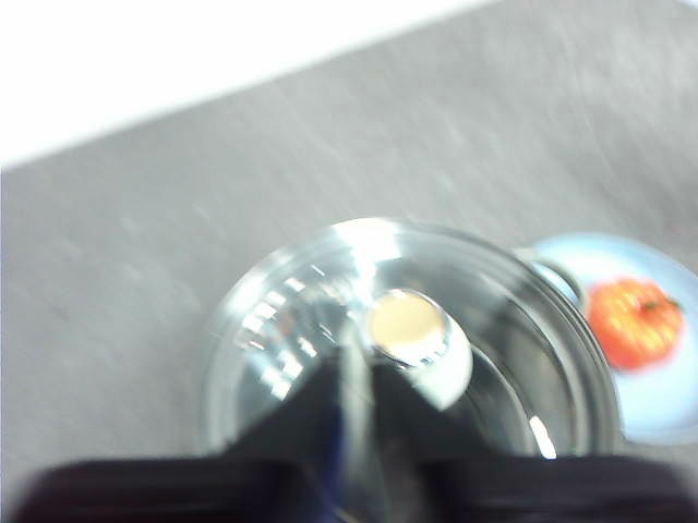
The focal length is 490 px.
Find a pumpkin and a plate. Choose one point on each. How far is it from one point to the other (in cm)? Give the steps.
Pumpkin: at (635, 320), depth ≈ 40.3 cm
Plate: at (665, 404), depth ≈ 41.3 cm
Gap in the image plane ≈ 7.8 cm
Depth gap = 41.3 − 40.3 = 1.0 cm
Total distance = √(gap in the image plane² + depth gap²) = √(7.8² + 1.0²) = 7.9 cm
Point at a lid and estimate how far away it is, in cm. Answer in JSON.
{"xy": [285, 316], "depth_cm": 34.2}
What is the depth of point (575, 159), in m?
0.613
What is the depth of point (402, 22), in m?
0.847
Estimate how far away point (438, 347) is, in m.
0.242
